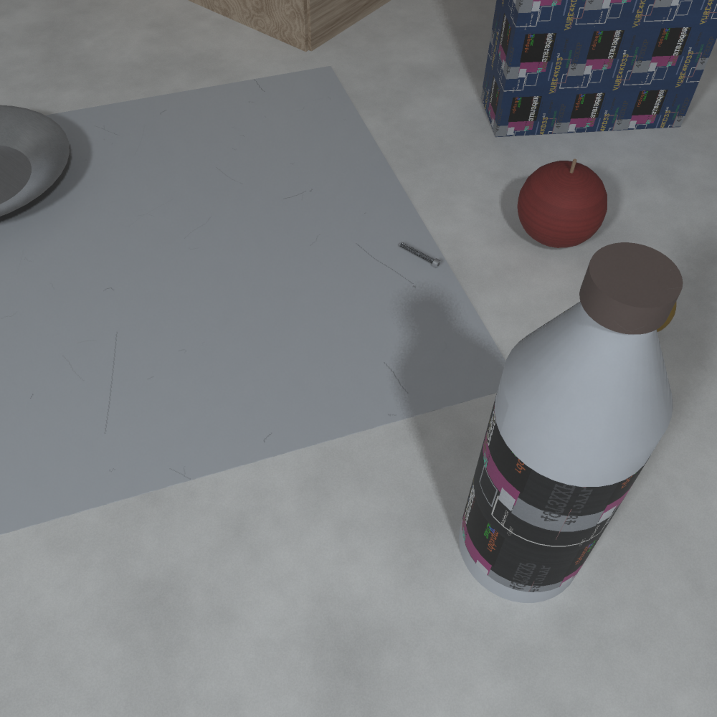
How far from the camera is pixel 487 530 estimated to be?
353mm

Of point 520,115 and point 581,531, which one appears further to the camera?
point 520,115

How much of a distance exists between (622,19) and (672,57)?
0.06 meters

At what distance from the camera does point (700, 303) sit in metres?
0.52

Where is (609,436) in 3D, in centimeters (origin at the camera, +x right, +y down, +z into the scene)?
(9.0, 2.8, 26.9)

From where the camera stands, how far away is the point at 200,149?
61.7cm

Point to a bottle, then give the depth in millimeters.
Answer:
[571,427], 271 millimeters

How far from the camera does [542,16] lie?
0.55m

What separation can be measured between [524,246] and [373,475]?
0.733 ft

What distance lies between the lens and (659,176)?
1.987 ft

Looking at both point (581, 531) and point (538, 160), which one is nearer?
point (581, 531)

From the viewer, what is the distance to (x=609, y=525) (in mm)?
414

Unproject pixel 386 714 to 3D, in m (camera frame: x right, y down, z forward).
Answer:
(0.013, 0.167, 0.353)

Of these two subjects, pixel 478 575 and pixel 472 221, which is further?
pixel 472 221

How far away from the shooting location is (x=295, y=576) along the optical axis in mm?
394

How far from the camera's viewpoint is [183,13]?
755 mm

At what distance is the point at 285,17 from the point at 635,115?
331 millimetres

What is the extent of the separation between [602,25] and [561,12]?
37mm
